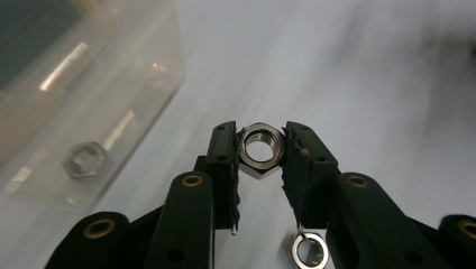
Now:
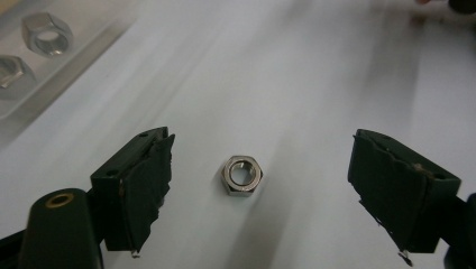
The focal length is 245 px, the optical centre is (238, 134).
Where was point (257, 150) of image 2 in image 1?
hidden
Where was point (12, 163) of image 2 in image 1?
hidden
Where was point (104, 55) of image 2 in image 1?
[160, 119]
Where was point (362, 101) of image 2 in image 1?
[421, 156]
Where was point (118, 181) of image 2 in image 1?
on the gripper
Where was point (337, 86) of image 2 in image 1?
[394, 140]
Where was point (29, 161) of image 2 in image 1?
hidden
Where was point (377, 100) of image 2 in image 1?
[439, 154]
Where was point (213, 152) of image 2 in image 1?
[275, 222]
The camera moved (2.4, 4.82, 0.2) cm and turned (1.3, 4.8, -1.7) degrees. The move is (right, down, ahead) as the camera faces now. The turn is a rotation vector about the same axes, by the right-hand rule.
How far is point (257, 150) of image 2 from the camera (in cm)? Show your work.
Same point in image 1: hidden, so can't triangulate
Depth ≈ 15.5 cm
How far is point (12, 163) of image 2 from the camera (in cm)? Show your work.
Same point in image 1: hidden, so can't triangulate
Depth ≈ 13.6 cm
